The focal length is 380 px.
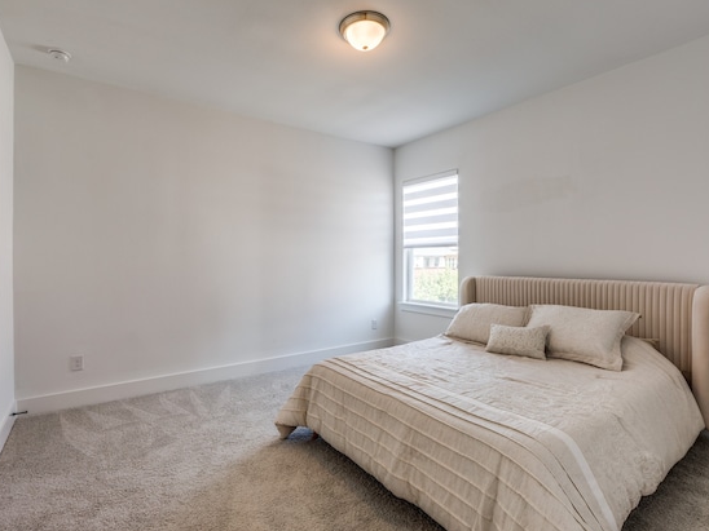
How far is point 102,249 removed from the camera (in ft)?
9.88

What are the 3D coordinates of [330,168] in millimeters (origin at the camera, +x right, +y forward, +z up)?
(-286, 4339, 1114)

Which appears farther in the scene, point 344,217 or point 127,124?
point 344,217

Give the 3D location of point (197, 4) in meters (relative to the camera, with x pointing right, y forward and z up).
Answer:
(-0.89, 2.09, 1.48)

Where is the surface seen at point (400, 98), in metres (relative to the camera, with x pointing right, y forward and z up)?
(0.40, 3.39, 1.48)

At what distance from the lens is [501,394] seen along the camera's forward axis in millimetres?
1938

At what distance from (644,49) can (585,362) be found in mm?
2171

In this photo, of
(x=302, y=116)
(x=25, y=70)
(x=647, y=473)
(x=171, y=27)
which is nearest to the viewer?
(x=647, y=473)

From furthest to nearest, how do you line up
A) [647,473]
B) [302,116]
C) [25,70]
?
[302,116] → [25,70] → [647,473]

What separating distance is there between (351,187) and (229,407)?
8.96 feet

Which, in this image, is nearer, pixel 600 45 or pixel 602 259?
pixel 600 45

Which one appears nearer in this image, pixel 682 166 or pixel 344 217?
pixel 682 166

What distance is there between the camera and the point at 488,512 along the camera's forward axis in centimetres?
144

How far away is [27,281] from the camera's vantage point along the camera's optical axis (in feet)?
8.93

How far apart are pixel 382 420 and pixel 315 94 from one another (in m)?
2.69

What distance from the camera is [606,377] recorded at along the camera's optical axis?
2194 mm

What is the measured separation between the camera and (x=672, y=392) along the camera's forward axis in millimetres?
2235

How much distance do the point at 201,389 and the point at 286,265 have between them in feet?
4.79

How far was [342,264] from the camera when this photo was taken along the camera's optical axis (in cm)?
446

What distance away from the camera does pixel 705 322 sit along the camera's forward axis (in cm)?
243

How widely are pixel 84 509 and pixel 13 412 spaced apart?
145 centimetres

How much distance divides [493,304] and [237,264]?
7.96 feet

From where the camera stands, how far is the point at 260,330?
3.87 m
